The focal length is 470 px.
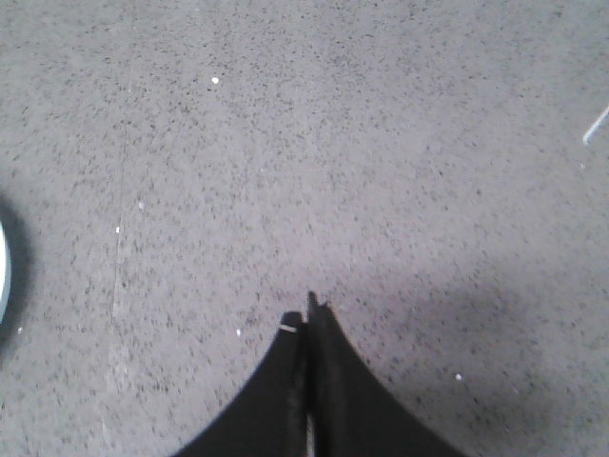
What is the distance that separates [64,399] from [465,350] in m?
0.229

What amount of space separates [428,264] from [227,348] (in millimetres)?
133

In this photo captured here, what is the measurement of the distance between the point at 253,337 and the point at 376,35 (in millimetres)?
250

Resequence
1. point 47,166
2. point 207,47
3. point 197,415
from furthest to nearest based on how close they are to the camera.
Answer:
point 207,47, point 47,166, point 197,415

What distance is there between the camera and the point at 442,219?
30.6 centimetres

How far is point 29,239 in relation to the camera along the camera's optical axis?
0.307 meters

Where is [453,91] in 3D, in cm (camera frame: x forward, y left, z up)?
(34.7, -11.2, 9.3)

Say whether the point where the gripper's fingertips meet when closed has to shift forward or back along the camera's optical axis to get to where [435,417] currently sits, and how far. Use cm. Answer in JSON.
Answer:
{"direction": "forward", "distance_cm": 14.0}

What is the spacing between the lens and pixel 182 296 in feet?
0.947

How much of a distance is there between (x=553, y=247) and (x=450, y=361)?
0.100 m

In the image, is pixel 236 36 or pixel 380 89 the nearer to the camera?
pixel 380 89

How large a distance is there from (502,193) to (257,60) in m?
0.205

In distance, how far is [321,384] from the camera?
85 millimetres

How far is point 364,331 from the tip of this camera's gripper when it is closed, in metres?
0.168

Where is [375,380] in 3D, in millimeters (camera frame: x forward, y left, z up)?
(81, -13, -28)

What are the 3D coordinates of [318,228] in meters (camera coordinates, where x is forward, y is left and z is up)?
(0.305, -0.011, -0.008)

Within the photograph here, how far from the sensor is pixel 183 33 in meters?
0.378

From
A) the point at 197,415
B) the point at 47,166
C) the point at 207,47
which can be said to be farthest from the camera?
the point at 207,47

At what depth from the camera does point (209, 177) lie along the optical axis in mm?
323

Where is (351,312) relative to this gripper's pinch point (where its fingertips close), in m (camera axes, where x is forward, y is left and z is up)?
(0.165, -0.027, -0.025)

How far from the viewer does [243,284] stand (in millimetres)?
291

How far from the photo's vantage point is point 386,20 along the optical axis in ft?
1.240

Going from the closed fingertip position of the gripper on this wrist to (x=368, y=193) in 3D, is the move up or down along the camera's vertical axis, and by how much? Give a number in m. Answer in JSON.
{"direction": "up", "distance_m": 0.048}

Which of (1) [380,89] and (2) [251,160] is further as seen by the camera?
(1) [380,89]

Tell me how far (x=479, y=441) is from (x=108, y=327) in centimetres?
21.8

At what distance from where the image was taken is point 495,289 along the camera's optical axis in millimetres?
285

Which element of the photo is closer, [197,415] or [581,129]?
[197,415]
